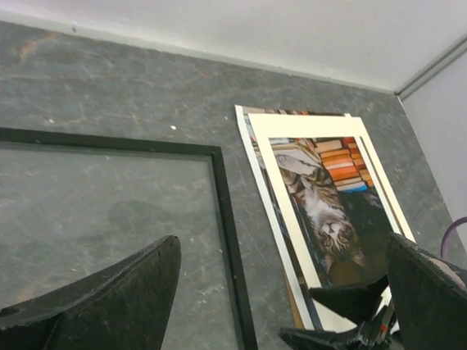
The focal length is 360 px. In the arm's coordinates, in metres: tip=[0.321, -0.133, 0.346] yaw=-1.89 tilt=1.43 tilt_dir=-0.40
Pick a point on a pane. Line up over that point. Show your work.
Pane: pixel (54, 209)
Spot straight below the gripper: (136, 343)
Error right in the picture ≈ -0.120 m
Error up in the picture ≈ 0.136 m
Picture right, in the arm's axes = (cos(yaw), sin(yaw)) = (cos(-1.89), sin(-1.89)) = (-0.314, -0.949)
Picture up, in the arm's axes = (-sin(yaw), cos(yaw)) = (0.949, -0.314)
Move = error right × picture right + error up × picture up = -0.120 × (-0.314, -0.949) + 0.136 × (0.949, -0.314) = (0.167, 0.071) m
Goal = tip + move = (0.321, -0.133) + (0.167, 0.071) = (0.488, -0.062) m
Distance to move = √(0.167² + 0.071²) = 0.181 m
Already lined up (within 0.02 m)? 0.181 ≥ 0.02, so no
